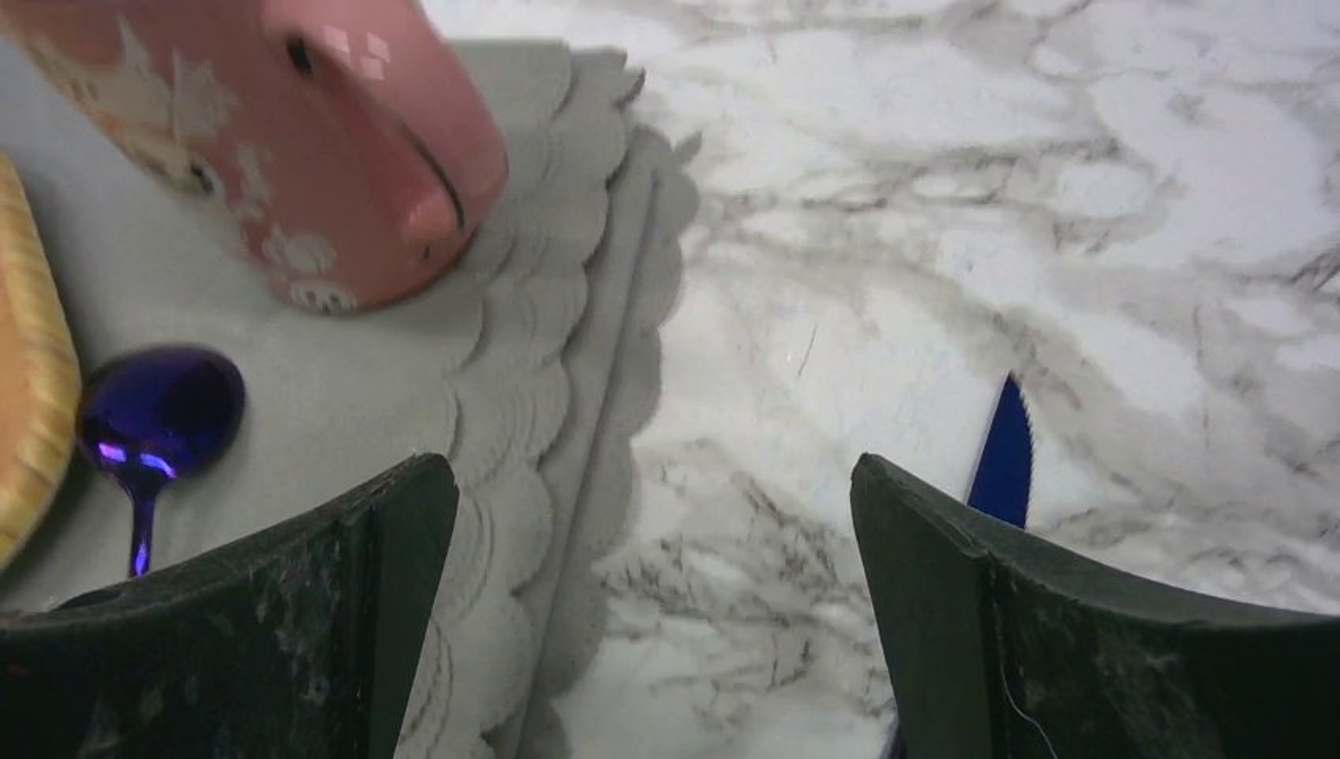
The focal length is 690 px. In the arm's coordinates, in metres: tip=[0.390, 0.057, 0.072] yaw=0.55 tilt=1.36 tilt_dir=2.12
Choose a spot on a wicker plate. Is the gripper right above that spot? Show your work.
Wicker plate: pixel (40, 364)
Where the gripper would land: (659, 539)
Gap right in the picture: about -0.178 m
Gap up in the picture: about 0.043 m
Picture right, in the arm's axes = (cos(yaw), sin(yaw)) = (cos(0.55), sin(0.55)) = (0.853, 0.523)
Picture up, in the arm's axes = (-sin(yaw), cos(yaw)) = (-0.523, 0.853)
Move = gap right * picture right + gap up * picture up = -0.178 * (0.853, 0.523) + 0.043 * (-0.523, 0.853) = (-0.174, -0.056) m
Target = tip + move = (0.390, 0.057) + (-0.174, -0.056) = (0.216, 0.001) m
Distance to move = sqrt((-0.174)^2 + (-0.056)^2) = 0.183 m
Lined up (within 0.02 m)? 0.183 >= 0.02, so no
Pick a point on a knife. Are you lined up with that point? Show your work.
Knife: pixel (1002, 481)
Where the gripper would land: (659, 539)
Gap right in the picture: about 0.102 m
Gap up in the picture: about 0.016 m
Picture right, in the arm's axes = (cos(yaw), sin(yaw)) = (cos(0.55), sin(0.55)) = (0.853, 0.523)
Picture up, in the arm's axes = (-sin(yaw), cos(yaw)) = (-0.523, 0.853)
Move = gap right * picture right + gap up * picture up = 0.102 * (0.853, 0.523) + 0.016 * (-0.523, 0.853) = (0.079, 0.067) m
Target = tip + move = (0.390, 0.057) + (0.079, 0.067) = (0.469, 0.124) m
Distance to move = sqrt(0.079^2 + 0.067^2) = 0.104 m
Lined up (within 0.02 m)? 0.104 >= 0.02, so no
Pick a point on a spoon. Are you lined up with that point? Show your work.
Spoon: pixel (165, 396)
Where the gripper would land: (659, 539)
Gap right in the picture: about -0.146 m
Gap up in the picture: about 0.038 m
Picture right, in the arm's axes = (cos(yaw), sin(yaw)) = (cos(0.55), sin(0.55)) = (0.853, 0.523)
Picture up, in the arm's axes = (-sin(yaw), cos(yaw)) = (-0.523, 0.853)
Move = gap right * picture right + gap up * picture up = -0.146 * (0.853, 0.523) + 0.038 * (-0.523, 0.853) = (-0.144, -0.044) m
Target = tip + move = (0.390, 0.057) + (-0.144, -0.044) = (0.246, 0.013) m
Distance to move = sqrt((-0.144)^2 + (-0.044)^2) = 0.151 m
Lined up (within 0.02 m)? 0.151 >= 0.02, so no
